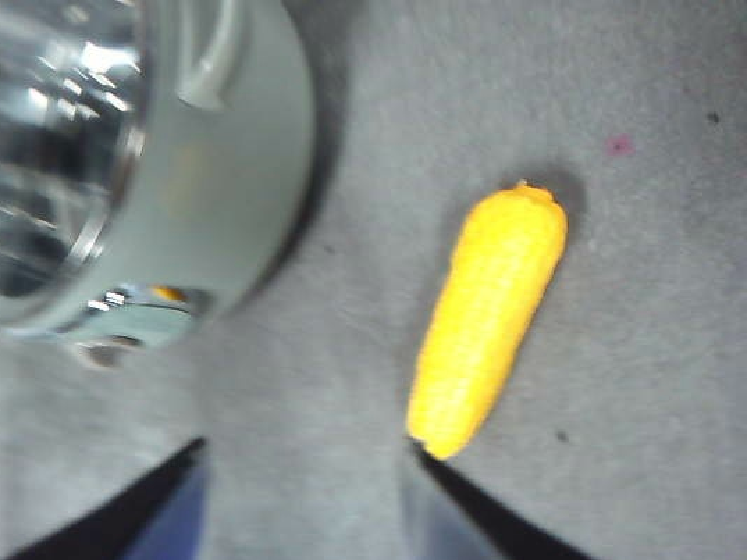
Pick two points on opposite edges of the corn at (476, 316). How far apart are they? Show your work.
Physical span ≈ 4.2 cm
Endpoints: (438, 300), (522, 337)
Span in pixels = √((522 - 438)² + (337 - 300)²) = 92 px
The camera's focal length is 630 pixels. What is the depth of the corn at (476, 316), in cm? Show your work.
Depth = focal length × physical span / span in pixels = 630 × 4.2 / 92 = 28.8 cm
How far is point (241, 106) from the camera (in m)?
0.302
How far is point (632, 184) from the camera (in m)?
0.278
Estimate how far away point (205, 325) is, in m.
0.434
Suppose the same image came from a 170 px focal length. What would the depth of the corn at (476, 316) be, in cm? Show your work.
Depth = focal length × physical span / span in pixels = 170 × 4.2 / 92 = 7.8 cm
